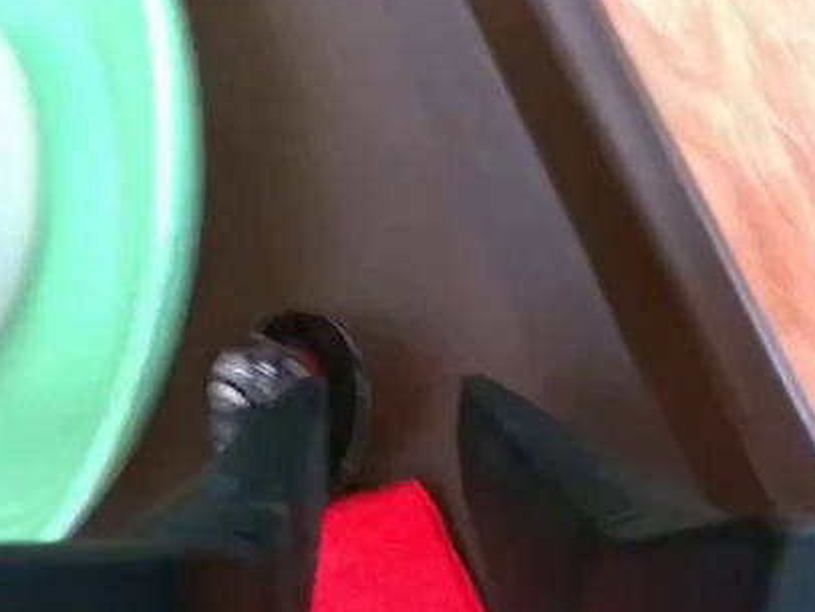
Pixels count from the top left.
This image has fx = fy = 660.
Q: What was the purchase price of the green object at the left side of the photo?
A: The price of the green object cannot be determined from the photo.
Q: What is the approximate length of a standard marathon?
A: Approximately 42.2 kilometres.
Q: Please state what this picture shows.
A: The picture shows a close view from between dark gripper fingers of a brown surface with a raised edge, on which there are a round green object, a small dark shiny item and a piece of red material.
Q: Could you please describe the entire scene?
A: A brown, tray-like surface with a raised edge fills most of the view, with a light green rounded object at the left and a patterned, wood-toned surface beyond the edge at the upper right. Near the lower part of the view are a dark and silvery shiny item and a bright red piece of material. Two dark gripper fingers extend in from the bottom, and the image is somewhat blurry.
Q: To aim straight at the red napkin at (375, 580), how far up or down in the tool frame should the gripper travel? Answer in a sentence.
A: The up/down move of the end effector in its own frame that lines it up with the red napkin at (375, 580) is 2.1 inches down.
